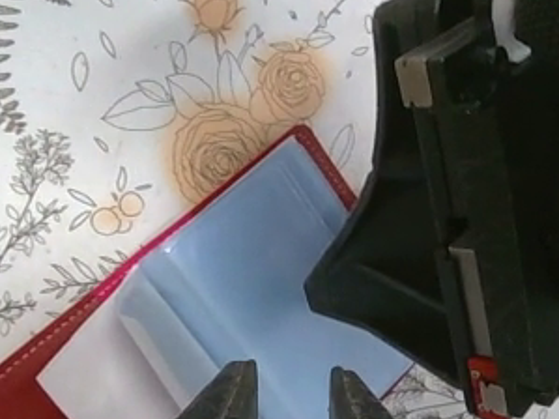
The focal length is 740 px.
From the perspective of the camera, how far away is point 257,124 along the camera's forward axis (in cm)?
27.4

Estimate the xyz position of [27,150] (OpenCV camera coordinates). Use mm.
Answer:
(-80, -18, 237)

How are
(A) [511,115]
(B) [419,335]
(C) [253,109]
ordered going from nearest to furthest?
(A) [511,115]
(B) [419,335]
(C) [253,109]

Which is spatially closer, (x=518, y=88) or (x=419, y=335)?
(x=518, y=88)

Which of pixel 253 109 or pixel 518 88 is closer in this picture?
pixel 518 88

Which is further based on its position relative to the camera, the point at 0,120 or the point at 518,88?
the point at 0,120

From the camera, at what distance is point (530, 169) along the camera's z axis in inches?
5.67

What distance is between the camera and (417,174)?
7.07 inches

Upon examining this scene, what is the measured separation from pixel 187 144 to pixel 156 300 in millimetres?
56

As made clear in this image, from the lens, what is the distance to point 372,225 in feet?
0.667

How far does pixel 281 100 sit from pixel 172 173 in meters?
0.052

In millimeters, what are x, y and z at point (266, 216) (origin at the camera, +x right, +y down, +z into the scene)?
(-4, 3, 261)

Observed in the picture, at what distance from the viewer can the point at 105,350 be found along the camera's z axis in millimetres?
235

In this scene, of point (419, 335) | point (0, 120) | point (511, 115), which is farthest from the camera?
point (0, 120)

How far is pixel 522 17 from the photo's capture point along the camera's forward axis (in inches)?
5.18

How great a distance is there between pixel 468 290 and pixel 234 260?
0.110 meters

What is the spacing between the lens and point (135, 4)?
0.848 feet

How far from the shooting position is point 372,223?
203mm

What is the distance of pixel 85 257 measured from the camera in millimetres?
241

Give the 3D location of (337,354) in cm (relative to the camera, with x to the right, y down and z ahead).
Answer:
(2.1, 5.4, 26.6)

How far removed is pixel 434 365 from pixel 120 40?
149mm

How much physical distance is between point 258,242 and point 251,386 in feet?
0.395

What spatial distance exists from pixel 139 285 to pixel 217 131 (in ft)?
0.203
